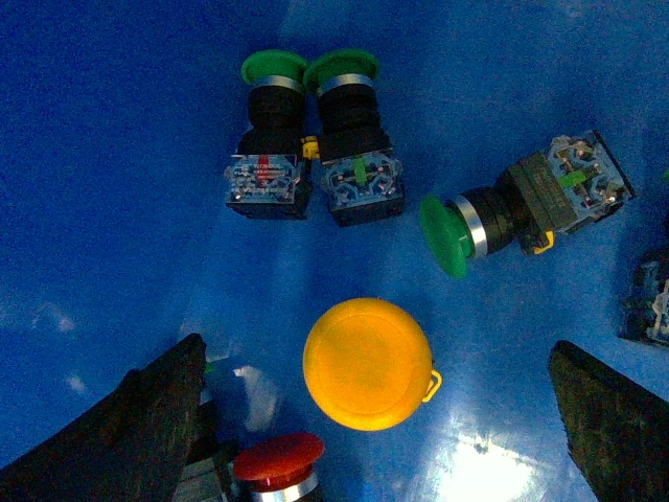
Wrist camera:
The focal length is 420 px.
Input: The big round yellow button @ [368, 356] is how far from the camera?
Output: about 12.2 centimeters
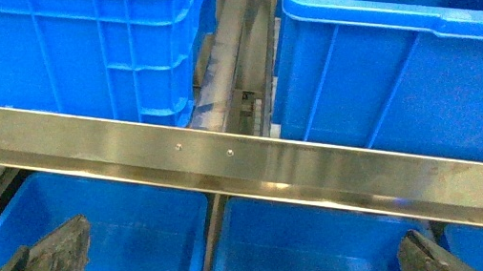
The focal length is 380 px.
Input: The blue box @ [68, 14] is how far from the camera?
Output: about 34.0 centimeters
